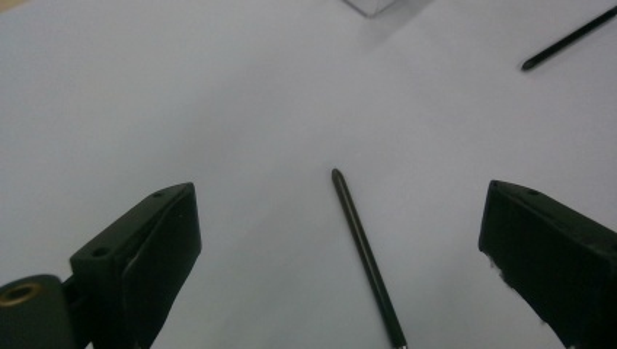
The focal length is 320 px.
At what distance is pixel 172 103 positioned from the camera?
220 millimetres

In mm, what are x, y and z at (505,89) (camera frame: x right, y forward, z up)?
(143, 228, 62)

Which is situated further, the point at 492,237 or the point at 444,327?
the point at 444,327

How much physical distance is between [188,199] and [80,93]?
19.9cm

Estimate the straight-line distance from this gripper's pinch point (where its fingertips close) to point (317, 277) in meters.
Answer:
0.078

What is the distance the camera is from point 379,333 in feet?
0.536

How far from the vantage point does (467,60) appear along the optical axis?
0.239 m

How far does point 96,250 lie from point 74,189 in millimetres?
169

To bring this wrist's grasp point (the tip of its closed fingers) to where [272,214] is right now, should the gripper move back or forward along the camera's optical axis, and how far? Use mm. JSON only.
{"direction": "forward", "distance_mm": 75}

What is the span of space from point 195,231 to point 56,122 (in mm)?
192

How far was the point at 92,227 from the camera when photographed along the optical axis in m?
0.184

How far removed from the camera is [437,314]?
167 mm

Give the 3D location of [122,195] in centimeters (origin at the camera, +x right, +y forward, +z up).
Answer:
(-11.4, 19.2, -1.3)

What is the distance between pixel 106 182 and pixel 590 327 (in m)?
0.227

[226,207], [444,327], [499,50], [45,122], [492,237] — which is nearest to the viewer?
[492,237]

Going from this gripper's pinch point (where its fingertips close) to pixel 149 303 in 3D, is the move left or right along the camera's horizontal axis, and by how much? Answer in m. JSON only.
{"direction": "left", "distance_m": 0.044}

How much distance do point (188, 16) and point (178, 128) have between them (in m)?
0.106

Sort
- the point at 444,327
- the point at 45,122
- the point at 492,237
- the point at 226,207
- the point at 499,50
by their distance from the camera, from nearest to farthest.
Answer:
the point at 492,237 → the point at 444,327 → the point at 226,207 → the point at 45,122 → the point at 499,50

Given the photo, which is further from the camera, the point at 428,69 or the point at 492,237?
the point at 428,69

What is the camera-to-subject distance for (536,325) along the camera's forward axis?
0.166 m

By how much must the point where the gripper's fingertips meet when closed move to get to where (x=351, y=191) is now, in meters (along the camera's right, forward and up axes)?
(0.017, 0.082, -0.003)

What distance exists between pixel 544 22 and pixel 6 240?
40.8 cm

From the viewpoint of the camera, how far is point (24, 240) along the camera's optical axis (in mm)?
181

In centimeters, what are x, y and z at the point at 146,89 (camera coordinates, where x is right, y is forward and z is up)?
(-11.6, 22.4, 6.1)

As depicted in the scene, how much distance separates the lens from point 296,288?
0.172 metres

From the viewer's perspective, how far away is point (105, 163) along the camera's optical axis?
201 millimetres

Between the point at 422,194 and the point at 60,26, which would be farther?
the point at 60,26
